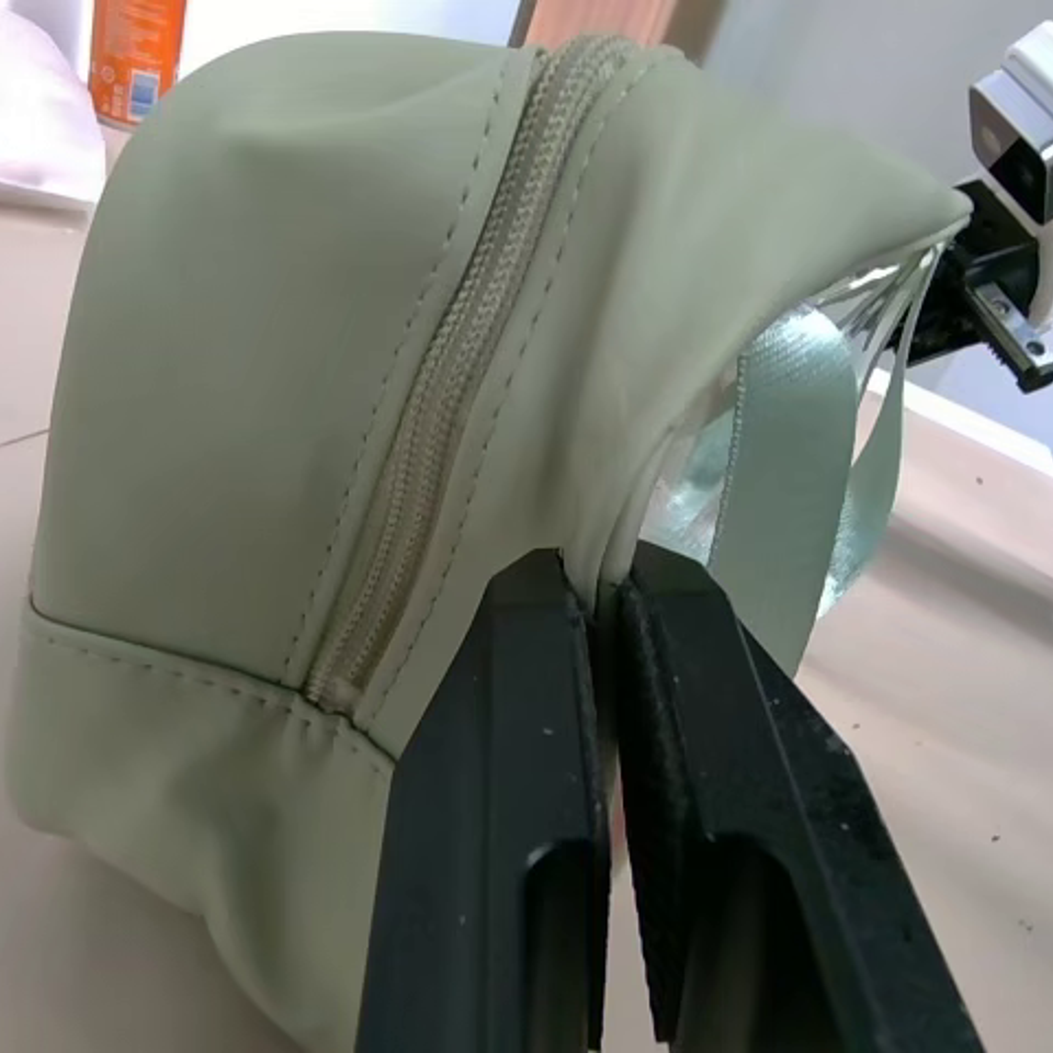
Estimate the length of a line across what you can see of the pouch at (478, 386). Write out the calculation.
Real span ≈ 13.5 cm
Edges: (212, 935), (643, 49)
Apparent span = sqrt((643 - 212)^2 + (935 - 49)^2) = 985 px
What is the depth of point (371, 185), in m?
0.101
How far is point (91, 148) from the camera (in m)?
0.416
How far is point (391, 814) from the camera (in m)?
0.062
